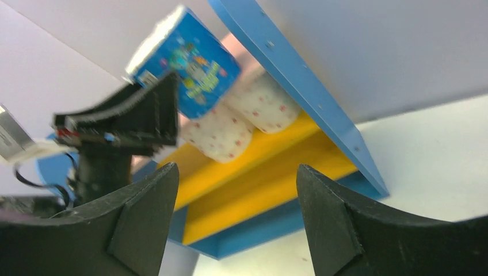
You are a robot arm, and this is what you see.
### Distance between end-effector fingertips and the blue-and-white plastic-wrapped paper towel roll? Answer in centimetres. A rough figure will do. Number only.
18

